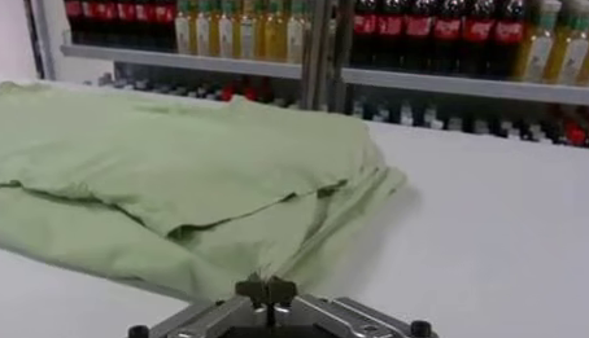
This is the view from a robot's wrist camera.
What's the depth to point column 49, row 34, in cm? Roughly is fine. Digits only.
218
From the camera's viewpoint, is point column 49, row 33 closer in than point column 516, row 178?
Nope
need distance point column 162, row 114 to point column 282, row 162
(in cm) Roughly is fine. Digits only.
21
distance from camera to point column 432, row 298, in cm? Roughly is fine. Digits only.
27
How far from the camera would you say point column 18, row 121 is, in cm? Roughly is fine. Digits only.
50
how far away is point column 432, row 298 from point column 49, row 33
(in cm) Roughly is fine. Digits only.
248
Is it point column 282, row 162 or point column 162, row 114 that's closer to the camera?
point column 282, row 162
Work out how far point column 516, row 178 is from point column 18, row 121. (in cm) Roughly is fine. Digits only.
56
